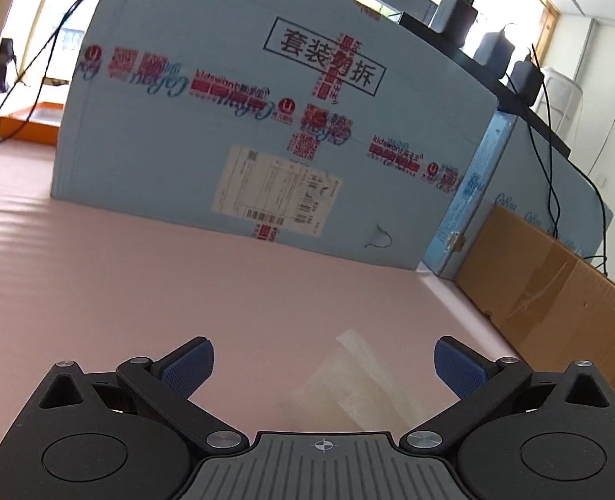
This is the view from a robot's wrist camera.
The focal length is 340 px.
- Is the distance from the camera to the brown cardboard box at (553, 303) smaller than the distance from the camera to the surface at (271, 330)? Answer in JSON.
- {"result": false}
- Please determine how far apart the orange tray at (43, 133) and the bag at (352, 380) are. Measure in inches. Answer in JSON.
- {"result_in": 20.5}
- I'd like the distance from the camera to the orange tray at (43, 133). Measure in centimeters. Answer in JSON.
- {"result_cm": 37.1}
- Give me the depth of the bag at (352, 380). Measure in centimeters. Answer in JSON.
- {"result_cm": 22.8}
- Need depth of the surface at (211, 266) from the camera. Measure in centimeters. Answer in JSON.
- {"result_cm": 29.2}
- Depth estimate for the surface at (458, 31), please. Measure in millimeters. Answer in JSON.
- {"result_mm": 333}
